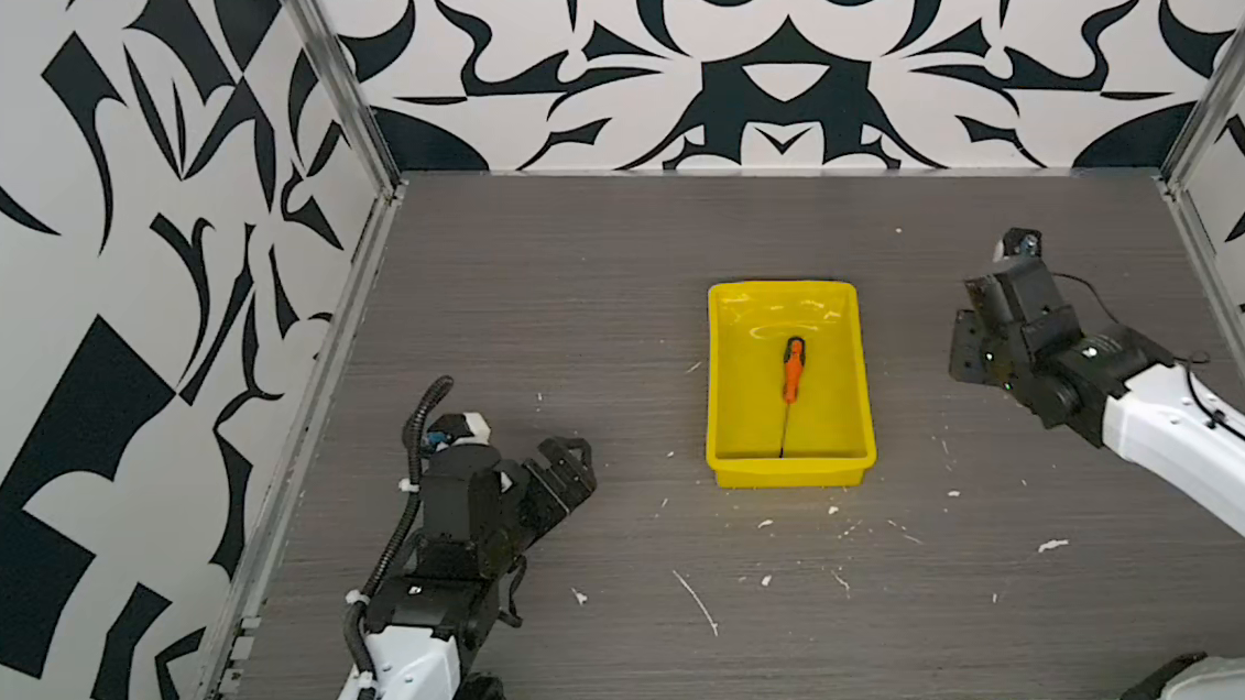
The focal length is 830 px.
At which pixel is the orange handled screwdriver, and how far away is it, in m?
(795, 354), 1.007 m
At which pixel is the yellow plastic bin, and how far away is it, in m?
(789, 405), 0.983 m
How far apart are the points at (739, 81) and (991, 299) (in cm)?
60.5
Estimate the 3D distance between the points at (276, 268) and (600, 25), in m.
0.50
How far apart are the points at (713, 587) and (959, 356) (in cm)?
35.1
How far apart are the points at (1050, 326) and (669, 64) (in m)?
0.68
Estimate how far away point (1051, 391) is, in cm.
59.8
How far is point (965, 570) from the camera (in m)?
0.86
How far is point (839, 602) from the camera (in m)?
0.85
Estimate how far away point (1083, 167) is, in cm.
127.6
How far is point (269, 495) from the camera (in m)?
0.98
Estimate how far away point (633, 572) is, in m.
0.88
